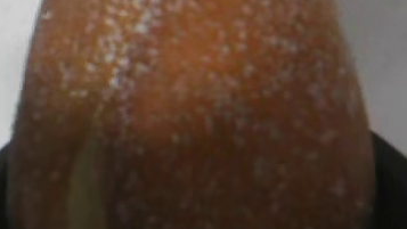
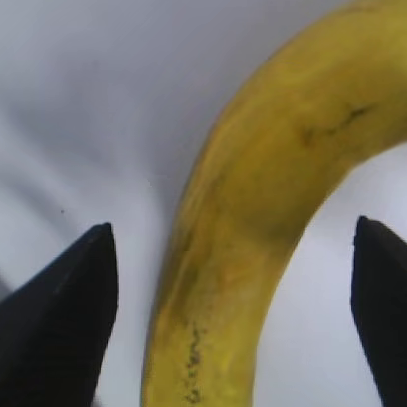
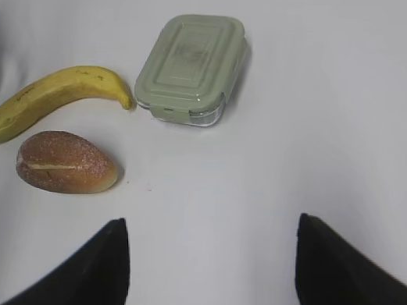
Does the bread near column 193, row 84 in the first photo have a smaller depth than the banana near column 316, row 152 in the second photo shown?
yes
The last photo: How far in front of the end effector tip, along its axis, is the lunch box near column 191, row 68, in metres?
0.319 m
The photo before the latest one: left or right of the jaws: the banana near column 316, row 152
right
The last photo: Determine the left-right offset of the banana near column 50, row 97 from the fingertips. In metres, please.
left by 0.191 m
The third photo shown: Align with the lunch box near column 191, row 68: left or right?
left
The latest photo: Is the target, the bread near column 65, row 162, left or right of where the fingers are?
left
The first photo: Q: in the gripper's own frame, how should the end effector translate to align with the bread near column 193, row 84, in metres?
right by 0.000 m, then up by 0.036 m
